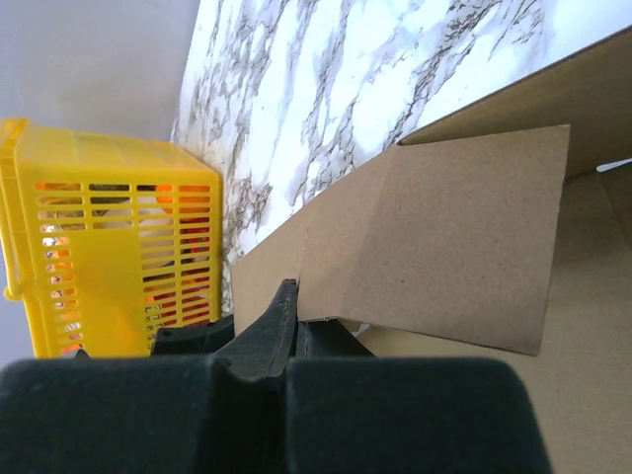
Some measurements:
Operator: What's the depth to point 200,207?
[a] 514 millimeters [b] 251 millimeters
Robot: a
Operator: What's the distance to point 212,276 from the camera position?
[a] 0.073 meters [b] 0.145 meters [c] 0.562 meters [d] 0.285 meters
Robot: c
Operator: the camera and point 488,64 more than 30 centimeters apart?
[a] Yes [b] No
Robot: b
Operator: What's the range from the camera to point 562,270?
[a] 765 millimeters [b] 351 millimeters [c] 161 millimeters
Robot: c
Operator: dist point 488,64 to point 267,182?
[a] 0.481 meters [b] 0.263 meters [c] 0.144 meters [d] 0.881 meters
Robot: b
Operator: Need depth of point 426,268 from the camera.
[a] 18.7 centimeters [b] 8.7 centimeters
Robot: b
